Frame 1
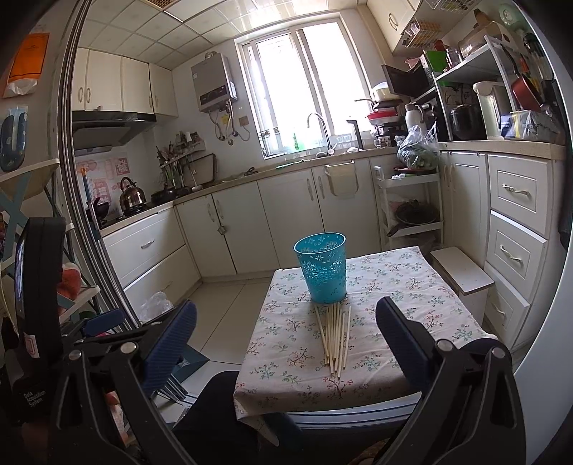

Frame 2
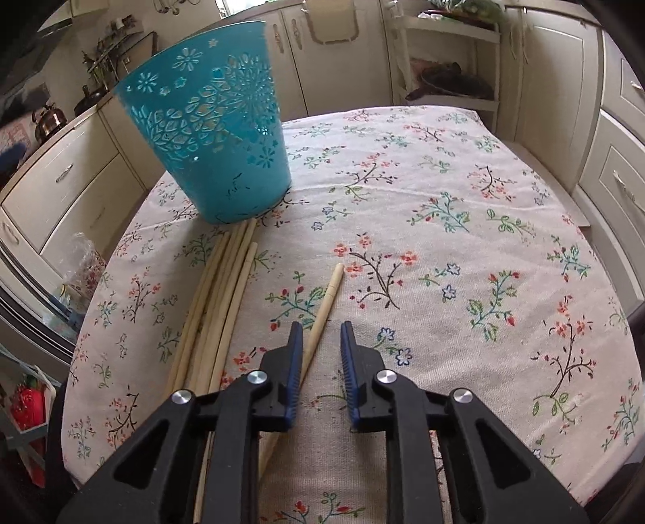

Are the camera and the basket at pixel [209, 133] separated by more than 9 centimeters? Yes.
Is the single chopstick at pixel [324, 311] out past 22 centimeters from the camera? No.
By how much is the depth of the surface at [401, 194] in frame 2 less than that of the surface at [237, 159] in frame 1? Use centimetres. 172.1 centimeters.
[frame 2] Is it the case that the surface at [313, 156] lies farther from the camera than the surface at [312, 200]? Yes.
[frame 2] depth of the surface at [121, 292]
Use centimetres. Approximately 18.4 centimeters.
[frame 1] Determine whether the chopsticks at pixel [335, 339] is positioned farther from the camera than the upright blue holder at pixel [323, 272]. No.
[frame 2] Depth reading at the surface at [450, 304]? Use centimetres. Approximately 12.5 centimeters.
